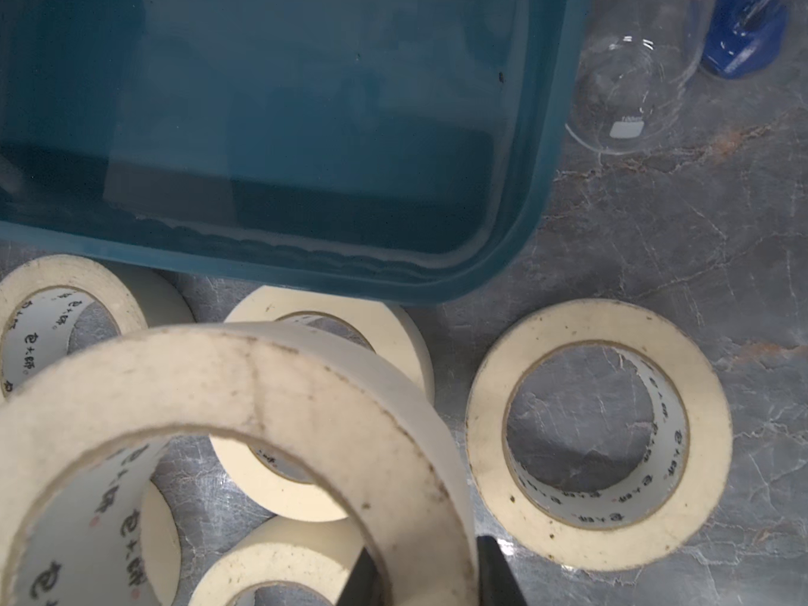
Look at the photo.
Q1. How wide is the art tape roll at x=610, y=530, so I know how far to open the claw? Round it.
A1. Approximately 11 centimetres.

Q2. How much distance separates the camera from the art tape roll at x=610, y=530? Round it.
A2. 18 centimetres.

